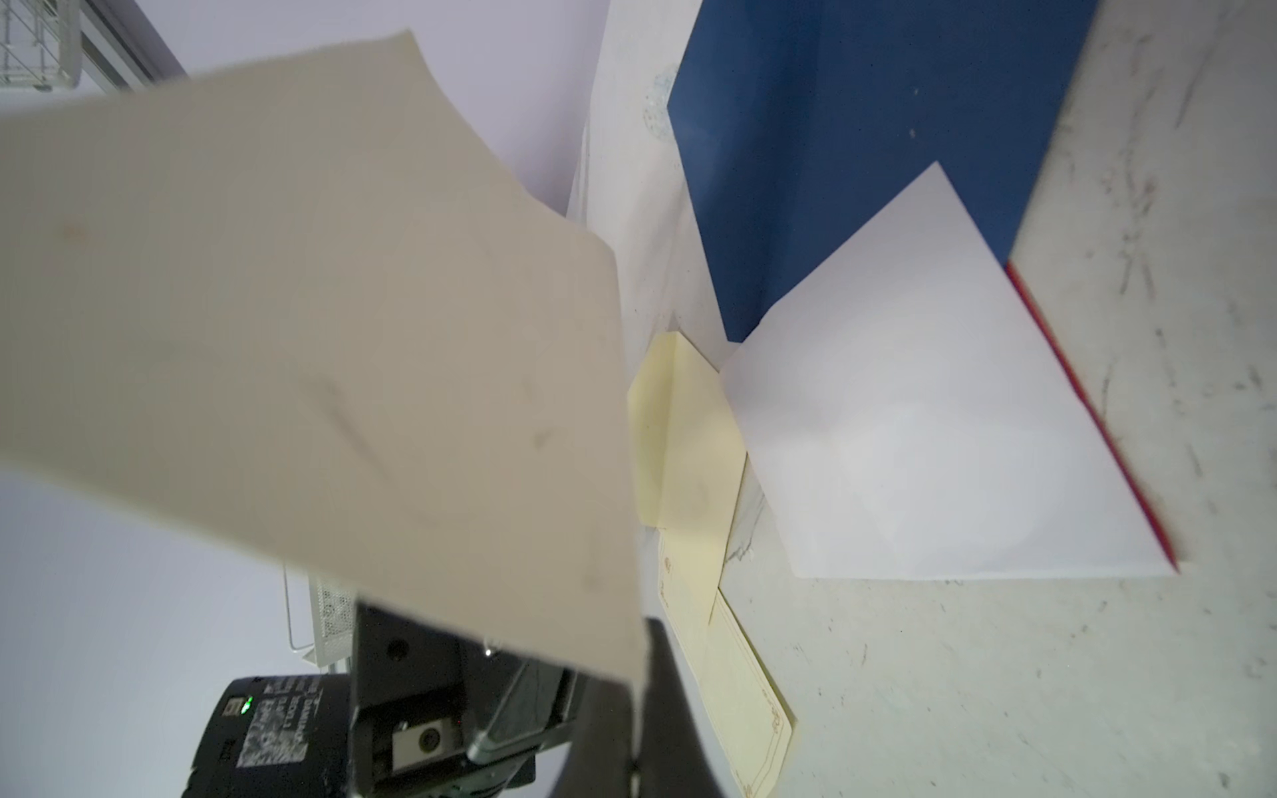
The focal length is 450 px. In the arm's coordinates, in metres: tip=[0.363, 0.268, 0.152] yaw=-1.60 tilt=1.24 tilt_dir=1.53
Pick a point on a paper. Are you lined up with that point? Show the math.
Paper: at (933, 461)
Where the gripper would land if it went straight down: (1055, 505)
Offset right in the picture: about -0.038 m
Offset up in the picture: about -0.009 m (measured in the arm's xy plane; from this camera angle, the point appears above the landing spot)
Picture right, in the arm's axes = (cos(yaw), sin(yaw)) = (cos(-1.60), sin(-1.60)) = (-0.029, -1.000)
Picture up, in the arm's axes = (-sin(yaw), cos(yaw)) = (1.000, -0.029)
Move = offset right * picture right + offset up * picture up = -0.038 * (-0.029, -1.000) + (-0.009) * (1.000, -0.029) = (-0.008, 0.038) m
Target = tip + move = (0.363, 0.268) + (-0.008, 0.038) = (0.355, 0.306) m
Length of the move = sqrt((-0.008)^2 + 0.038^2) = 0.039 m
Lined up (within 0.02 m)? 0.039 >= 0.02, so no
